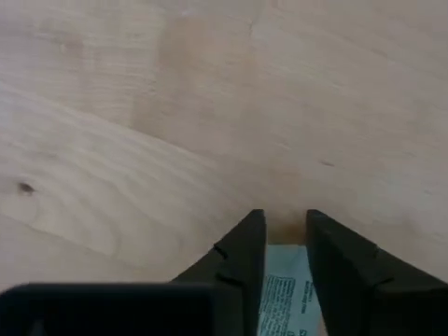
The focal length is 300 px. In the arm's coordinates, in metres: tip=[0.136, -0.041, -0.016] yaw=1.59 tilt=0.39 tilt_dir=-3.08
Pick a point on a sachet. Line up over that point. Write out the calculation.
Sachet: at (283, 294)
Where the gripper would land: (283, 222)
Error right in the picture: about 0.000 m
Error up in the picture: about -0.025 m
Picture right, in the arm's axes = (cos(yaw), sin(yaw)) = (cos(1.59), sin(1.59)) = (-0.019, 1.000)
Picture up, in the arm's axes = (-sin(yaw), cos(yaw)) = (-1.000, -0.019)
Move = error right * picture right + error up * picture up = 0.000 * (-0.019, 1.000) + (-0.025) * (-1.000, -0.019) = (0.025, 0.000) m
New position = tip + move = (0.136, -0.041) + (0.025, 0.000) = (0.161, -0.041) m
Distance to move = sqrt(0.025^2 + 0.000^2) = 0.025 m
Already lined up (within 0.02 m)? 0.025 >= 0.02, so no
